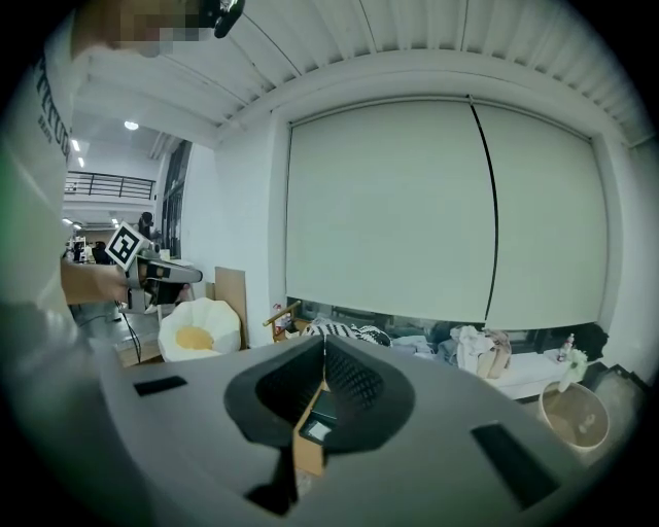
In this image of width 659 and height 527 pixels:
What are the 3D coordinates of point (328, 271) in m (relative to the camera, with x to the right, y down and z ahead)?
(0.021, 0.087, 1.302)

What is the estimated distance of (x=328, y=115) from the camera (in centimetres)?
118.4

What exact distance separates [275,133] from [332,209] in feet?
3.23

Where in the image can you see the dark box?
(317, 420)

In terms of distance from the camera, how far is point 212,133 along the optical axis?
1.47 meters

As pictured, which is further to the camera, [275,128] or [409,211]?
[275,128]

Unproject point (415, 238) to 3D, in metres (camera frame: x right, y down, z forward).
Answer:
(0.625, -0.159, 1.003)

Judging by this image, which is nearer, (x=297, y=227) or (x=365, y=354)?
(x=365, y=354)

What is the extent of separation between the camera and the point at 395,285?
1084mm

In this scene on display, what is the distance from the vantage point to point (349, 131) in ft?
3.67

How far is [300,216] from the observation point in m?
1.38

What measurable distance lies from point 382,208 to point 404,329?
1.11 metres

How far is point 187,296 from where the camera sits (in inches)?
64.83

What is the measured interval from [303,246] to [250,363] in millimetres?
1359

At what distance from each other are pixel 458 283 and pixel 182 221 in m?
3.99

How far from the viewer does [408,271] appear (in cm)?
104.0

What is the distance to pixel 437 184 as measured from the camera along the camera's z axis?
35.50 inches

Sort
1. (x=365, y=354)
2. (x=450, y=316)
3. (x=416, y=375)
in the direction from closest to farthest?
(x=416, y=375) → (x=365, y=354) → (x=450, y=316)
